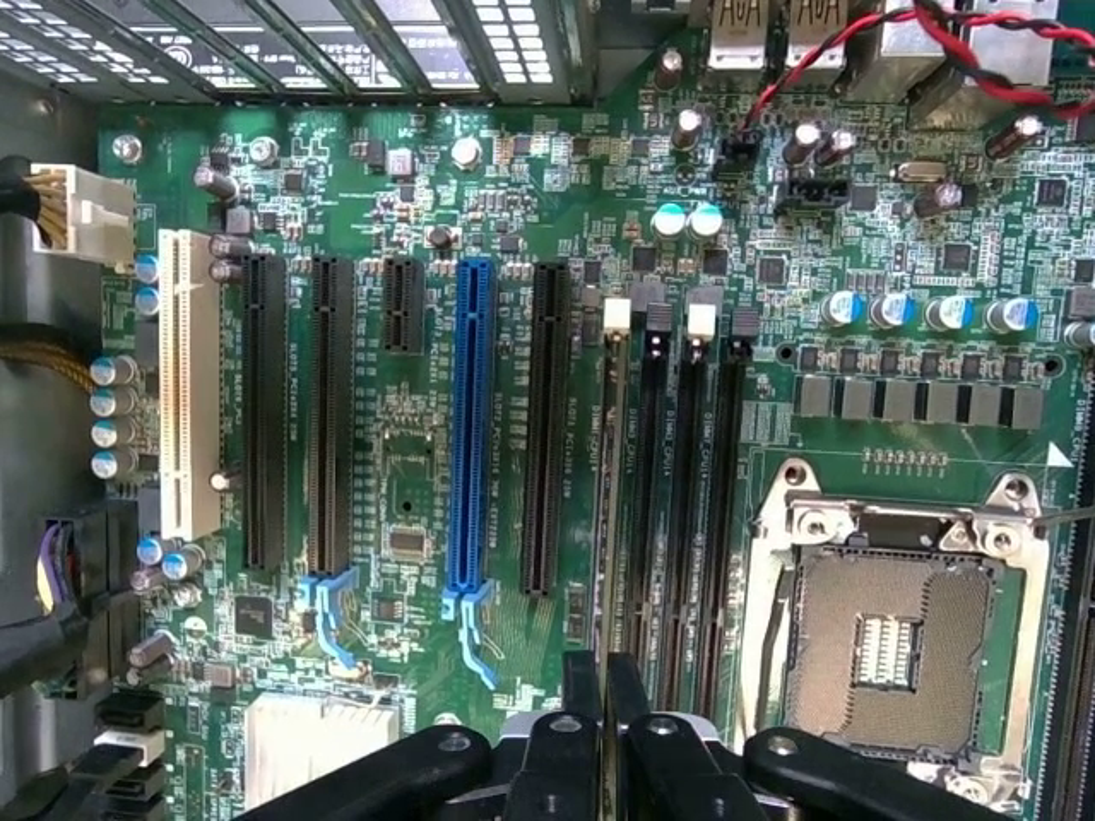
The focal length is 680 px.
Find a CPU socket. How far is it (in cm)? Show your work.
Pixel: (888, 640)
Edge pixels: (745, 615), (1038, 644)
Size in pixels = √((1038 - 745)² + (644 - 615)²) = 294 px
Real size ≈ 7.8 cm
Distance = focal length · real size / size in pixels = 680 · 7.8 / 294 = 18.0 cm
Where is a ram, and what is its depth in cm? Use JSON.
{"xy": [609, 498], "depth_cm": 18.7}
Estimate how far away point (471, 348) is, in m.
0.181
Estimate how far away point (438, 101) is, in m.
0.185
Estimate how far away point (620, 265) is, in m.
0.183
